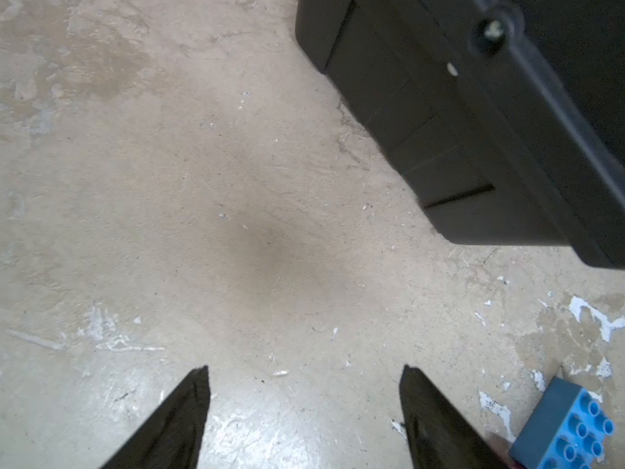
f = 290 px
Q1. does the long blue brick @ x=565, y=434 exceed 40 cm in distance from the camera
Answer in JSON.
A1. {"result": false}

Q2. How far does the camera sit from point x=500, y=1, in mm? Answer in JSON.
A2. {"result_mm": 86}

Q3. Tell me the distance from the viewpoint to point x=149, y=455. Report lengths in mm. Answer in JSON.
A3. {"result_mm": 64}

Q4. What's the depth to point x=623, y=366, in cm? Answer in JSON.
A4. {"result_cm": 23.5}

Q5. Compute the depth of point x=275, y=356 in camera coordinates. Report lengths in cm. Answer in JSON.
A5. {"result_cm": 17.3}

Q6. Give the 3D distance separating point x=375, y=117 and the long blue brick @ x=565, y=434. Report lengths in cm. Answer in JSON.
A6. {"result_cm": 22.5}

